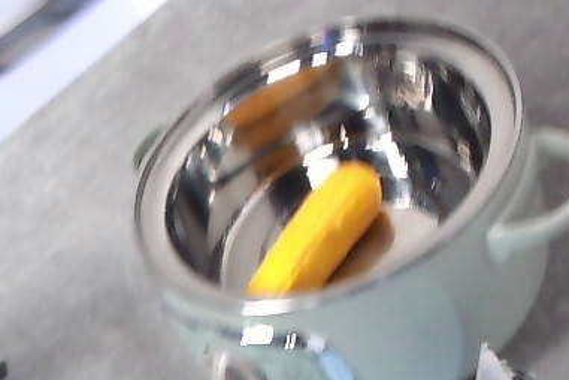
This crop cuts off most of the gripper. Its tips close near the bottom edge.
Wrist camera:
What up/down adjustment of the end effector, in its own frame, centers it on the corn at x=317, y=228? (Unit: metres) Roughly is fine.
Go 0.07 m down.
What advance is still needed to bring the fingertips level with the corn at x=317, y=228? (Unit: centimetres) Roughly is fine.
Around 29 cm to go.
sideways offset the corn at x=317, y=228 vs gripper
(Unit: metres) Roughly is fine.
It comes to 0.04 m to the right.
